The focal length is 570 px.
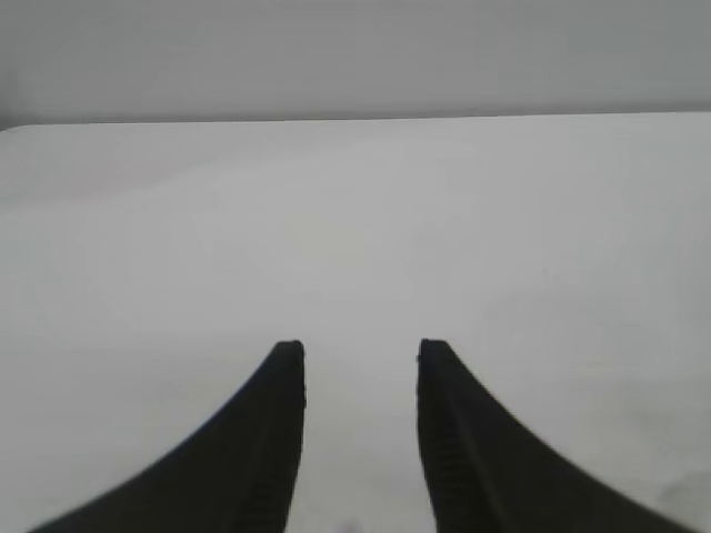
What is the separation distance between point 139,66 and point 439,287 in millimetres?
283

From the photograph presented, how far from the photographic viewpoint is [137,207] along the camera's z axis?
37.4 centimetres

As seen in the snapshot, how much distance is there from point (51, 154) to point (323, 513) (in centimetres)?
33.5

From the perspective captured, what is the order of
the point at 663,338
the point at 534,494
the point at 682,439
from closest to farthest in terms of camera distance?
1. the point at 534,494
2. the point at 682,439
3. the point at 663,338

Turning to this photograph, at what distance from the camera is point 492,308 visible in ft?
1.00

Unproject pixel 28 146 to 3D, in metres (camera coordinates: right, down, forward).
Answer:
(-0.249, -0.079, 0.431)

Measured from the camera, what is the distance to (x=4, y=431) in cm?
25.9

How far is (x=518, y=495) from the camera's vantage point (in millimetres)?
69

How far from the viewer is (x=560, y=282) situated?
12.54 inches

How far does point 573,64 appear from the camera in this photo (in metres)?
0.43

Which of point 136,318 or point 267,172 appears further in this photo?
point 267,172

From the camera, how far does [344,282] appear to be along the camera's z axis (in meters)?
0.32

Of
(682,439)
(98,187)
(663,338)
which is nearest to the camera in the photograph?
(682,439)

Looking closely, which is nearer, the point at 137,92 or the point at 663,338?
the point at 663,338

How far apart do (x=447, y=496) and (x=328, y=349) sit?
0.20 m

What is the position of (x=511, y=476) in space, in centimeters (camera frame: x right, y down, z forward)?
(1.9, 2.9, 7.3)

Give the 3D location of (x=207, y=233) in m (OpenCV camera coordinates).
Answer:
(-0.096, -0.011, 0.354)

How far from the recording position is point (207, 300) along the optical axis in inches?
12.38

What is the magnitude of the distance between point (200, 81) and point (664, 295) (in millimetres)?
348

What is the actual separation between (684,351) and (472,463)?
0.25m

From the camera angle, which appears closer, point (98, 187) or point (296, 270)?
point (296, 270)

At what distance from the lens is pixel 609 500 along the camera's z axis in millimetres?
68

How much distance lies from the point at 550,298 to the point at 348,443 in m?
0.14
